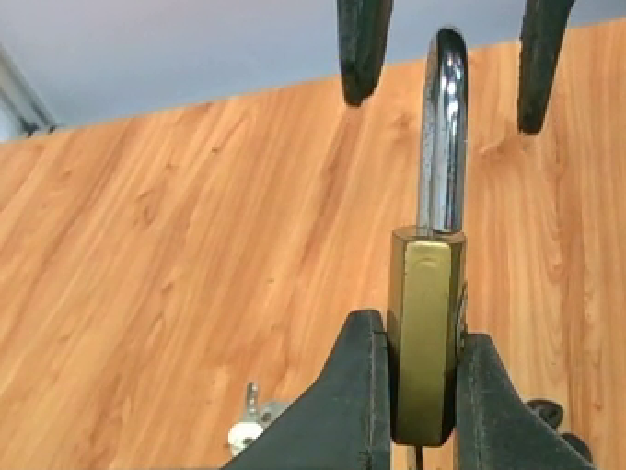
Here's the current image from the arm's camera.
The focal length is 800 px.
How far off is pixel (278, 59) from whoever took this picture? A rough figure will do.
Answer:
about 86 centimetres
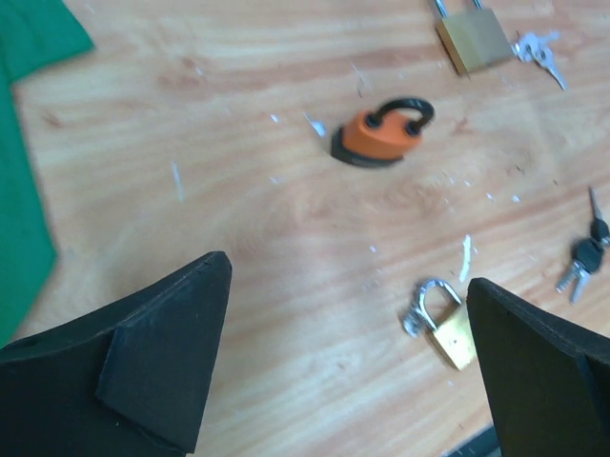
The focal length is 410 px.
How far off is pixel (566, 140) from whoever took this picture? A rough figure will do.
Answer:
about 34 centimetres
